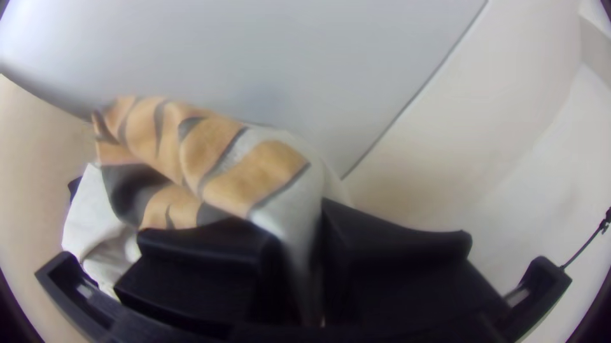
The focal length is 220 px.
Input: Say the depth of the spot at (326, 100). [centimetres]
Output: about 42.9cm
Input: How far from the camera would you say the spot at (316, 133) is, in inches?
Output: about 19.0in
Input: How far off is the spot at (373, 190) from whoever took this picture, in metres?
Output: about 0.555m
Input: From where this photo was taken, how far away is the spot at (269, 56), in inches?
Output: about 13.9in
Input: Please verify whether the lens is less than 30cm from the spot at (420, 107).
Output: no
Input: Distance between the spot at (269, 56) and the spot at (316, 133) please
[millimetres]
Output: about 201mm
